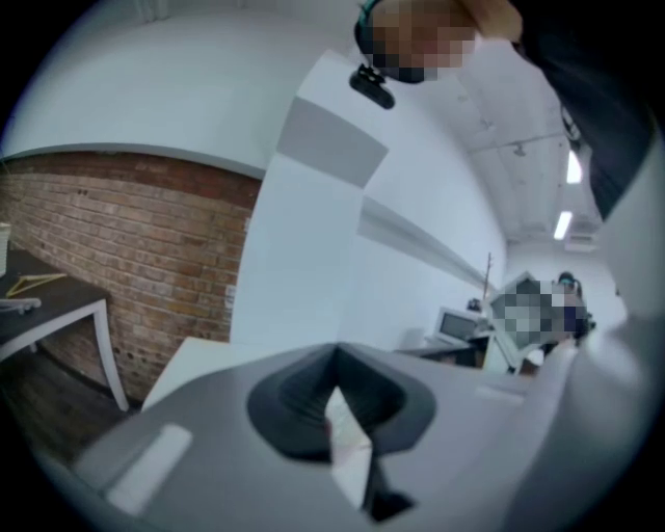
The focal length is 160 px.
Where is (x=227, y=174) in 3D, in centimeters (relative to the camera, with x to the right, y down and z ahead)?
(-46.8, -39.8, 55.4)

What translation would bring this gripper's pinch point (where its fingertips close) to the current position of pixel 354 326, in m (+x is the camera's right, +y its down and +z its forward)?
(0.120, 0.321, 0.781)

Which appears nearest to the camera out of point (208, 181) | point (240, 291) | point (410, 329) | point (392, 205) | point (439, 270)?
point (240, 291)

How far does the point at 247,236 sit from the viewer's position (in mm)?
471

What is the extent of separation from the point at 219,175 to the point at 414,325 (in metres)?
1.598

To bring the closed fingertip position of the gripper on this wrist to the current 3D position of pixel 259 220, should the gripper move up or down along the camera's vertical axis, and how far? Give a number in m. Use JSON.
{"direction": "up", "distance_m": 0.198}

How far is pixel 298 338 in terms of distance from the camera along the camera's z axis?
55.9cm

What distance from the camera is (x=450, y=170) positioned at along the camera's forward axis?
1157 mm

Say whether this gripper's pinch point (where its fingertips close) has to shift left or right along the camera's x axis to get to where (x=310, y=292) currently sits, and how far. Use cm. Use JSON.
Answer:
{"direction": "left", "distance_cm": 9.4}

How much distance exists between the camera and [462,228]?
1245 mm

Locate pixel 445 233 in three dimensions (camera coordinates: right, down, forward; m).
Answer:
(0.869, -0.242, 1.053)

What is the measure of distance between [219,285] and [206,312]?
0.140 m

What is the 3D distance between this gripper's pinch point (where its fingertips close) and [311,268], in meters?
0.468

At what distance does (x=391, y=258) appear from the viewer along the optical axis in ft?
3.260

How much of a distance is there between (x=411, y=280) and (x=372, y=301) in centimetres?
40.6

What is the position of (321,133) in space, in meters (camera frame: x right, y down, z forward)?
(-0.041, -0.460, 0.453)

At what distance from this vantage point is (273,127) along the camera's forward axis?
50.7cm

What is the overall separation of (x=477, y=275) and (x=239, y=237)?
2.774 metres

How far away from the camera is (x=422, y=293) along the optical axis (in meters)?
1.182

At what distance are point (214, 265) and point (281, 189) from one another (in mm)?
423

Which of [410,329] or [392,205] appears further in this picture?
[410,329]

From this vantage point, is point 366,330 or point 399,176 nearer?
point 399,176

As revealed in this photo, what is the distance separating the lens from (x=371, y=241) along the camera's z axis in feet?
2.993

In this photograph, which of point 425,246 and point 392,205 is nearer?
point 392,205

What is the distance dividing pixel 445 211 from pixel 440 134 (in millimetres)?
912

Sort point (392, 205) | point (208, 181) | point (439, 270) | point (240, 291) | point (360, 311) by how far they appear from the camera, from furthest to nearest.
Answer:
point (439, 270) > point (360, 311) > point (392, 205) > point (208, 181) > point (240, 291)

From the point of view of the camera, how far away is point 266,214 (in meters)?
0.489
